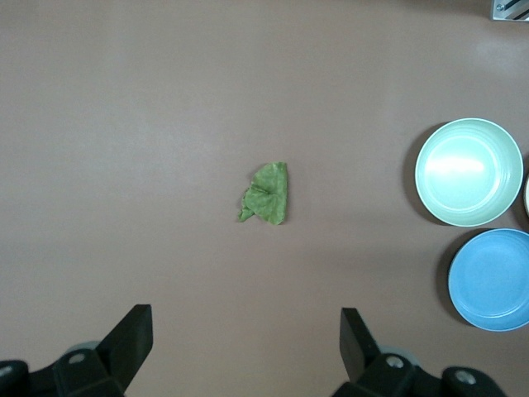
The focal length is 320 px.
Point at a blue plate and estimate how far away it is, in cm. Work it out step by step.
Location: (495, 280)
Edge pixels: (488, 231), (488, 330)
Span in pixels = 330 - 231 = 99 px
True span: about 19.0 cm
Depth = focal length * true span / span in pixels = 320 * 19.0 / 99 = 61.4 cm
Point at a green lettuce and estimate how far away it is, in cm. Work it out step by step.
Location: (266, 193)
Edge pixels: (262, 219), (266, 164)
Span in pixels = sqrt((266 - 262)^2 + (219 - 164)^2) = 55 px
True span: about 10.2 cm
Depth = focal length * true span / span in pixels = 320 * 10.2 / 55 = 59.3 cm
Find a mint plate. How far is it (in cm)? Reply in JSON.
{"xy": [469, 171], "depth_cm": 59.8}
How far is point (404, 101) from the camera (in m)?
0.597
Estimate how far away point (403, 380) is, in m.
0.097
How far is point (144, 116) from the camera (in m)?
0.598
